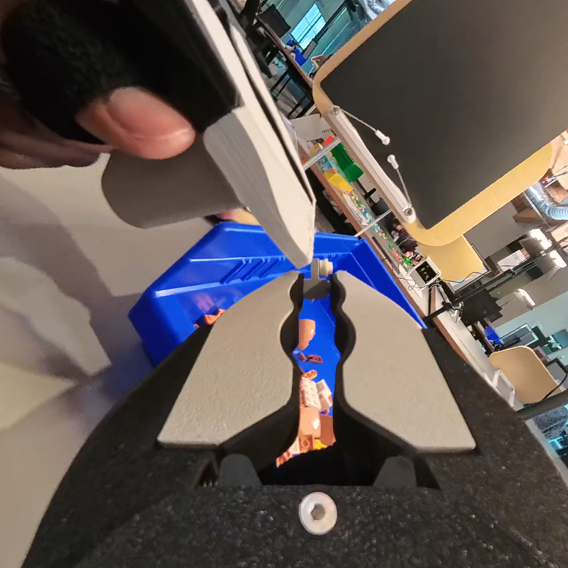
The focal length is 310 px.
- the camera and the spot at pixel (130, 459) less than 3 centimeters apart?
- no
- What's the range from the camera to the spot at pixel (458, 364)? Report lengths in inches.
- about 3.1 inches
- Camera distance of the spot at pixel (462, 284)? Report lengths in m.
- about 2.167 meters
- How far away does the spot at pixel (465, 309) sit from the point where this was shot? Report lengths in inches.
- about 108.4 inches
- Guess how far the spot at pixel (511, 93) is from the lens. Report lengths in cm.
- about 43.9 centimeters
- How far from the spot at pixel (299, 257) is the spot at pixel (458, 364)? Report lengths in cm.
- about 6.3 centimeters
